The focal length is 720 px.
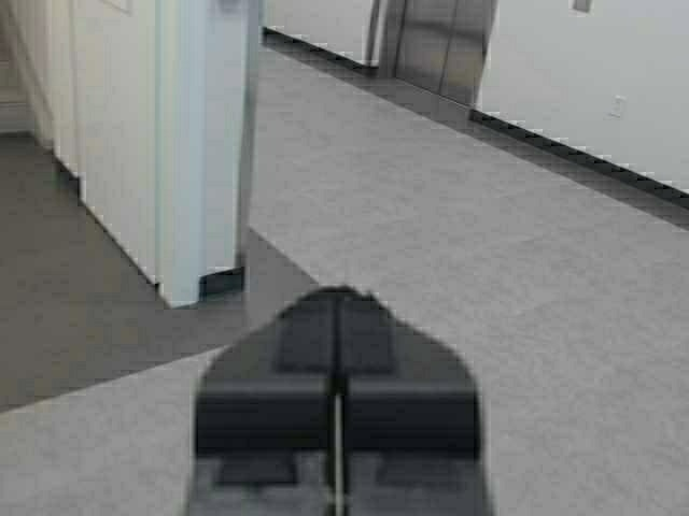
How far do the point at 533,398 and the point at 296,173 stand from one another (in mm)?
1720

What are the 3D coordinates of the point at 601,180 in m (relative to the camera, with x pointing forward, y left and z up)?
(3.893, -1.394, 0.532)

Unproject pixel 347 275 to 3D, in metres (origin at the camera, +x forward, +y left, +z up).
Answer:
(2.462, -0.005, 0.005)

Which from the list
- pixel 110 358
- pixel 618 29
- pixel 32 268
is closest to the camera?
pixel 110 358

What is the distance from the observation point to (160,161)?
6.669 ft

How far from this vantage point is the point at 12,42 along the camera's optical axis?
3328 millimetres

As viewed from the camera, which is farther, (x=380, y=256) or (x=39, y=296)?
(x=380, y=256)

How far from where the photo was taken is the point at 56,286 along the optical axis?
217.8cm

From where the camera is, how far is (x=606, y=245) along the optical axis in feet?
9.928

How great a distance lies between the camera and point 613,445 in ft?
6.035

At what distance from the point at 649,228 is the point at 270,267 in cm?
187.4

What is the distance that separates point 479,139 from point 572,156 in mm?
557

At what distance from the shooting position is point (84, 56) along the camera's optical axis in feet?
7.912

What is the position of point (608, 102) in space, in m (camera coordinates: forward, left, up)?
(3.977, -1.467, 0.976)

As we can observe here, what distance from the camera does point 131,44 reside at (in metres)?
2.063

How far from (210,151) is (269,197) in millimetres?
998

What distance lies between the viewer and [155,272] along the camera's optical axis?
2.209 metres

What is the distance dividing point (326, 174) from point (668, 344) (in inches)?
65.72

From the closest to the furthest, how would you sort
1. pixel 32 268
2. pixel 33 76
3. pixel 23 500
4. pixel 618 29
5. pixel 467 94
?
pixel 23 500, pixel 32 268, pixel 33 76, pixel 618 29, pixel 467 94

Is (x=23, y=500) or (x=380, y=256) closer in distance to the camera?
(x=23, y=500)

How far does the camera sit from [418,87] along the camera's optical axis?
17.351ft

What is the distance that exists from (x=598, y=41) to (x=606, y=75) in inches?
7.83

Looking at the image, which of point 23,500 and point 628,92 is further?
point 628,92
